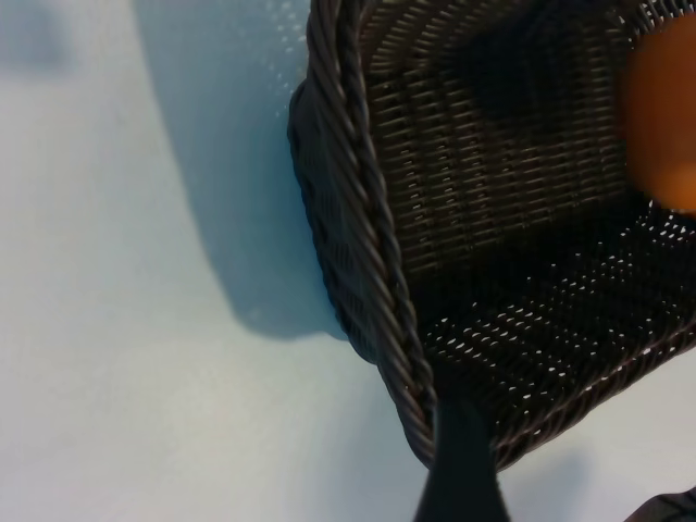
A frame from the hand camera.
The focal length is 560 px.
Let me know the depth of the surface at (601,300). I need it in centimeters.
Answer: I'd estimate 34.0cm.
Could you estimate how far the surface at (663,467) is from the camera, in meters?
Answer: I'd estimate 0.551m.
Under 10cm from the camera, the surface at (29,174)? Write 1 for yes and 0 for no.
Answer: 0
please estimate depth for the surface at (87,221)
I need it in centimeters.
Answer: About 25.5cm from the camera.
